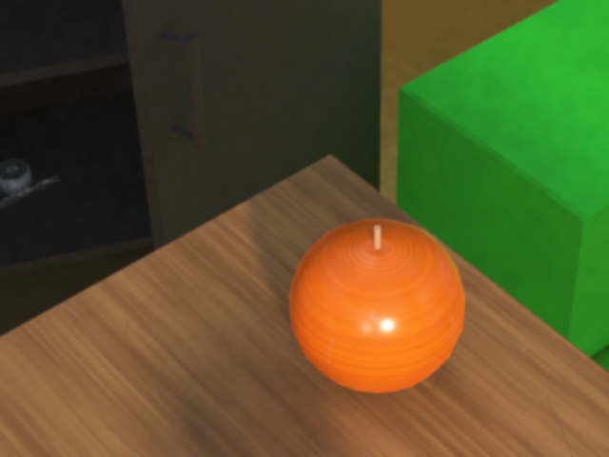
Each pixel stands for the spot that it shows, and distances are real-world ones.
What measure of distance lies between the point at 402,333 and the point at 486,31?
4.924 feet

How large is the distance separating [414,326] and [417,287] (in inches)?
0.57

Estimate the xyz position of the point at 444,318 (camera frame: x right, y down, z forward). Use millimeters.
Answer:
(53, 34, 586)

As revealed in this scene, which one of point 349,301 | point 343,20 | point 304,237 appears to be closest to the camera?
point 349,301

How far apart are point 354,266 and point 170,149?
81.5cm

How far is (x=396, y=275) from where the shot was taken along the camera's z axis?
1.901 ft

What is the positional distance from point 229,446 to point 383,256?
0.095 meters

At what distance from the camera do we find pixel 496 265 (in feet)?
5.267

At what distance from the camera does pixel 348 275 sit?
1.907ft

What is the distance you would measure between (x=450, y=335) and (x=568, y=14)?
114.1 centimetres

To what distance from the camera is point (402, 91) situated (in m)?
1.596

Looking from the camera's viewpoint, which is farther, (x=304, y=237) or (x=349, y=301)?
(x=304, y=237)

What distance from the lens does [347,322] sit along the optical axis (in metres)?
0.578

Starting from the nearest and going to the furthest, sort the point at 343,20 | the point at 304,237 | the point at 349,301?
the point at 349,301
the point at 304,237
the point at 343,20

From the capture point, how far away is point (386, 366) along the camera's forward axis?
0.583m

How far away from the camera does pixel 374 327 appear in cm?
57.6

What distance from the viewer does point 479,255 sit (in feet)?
5.327

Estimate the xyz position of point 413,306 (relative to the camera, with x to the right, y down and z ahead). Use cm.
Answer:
(4.0, 2.9, 57.8)

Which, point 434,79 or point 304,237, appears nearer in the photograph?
point 304,237

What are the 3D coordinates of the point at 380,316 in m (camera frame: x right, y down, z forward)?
(0.028, 0.033, 0.576)

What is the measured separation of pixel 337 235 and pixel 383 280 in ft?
0.102

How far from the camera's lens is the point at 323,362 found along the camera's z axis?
593mm
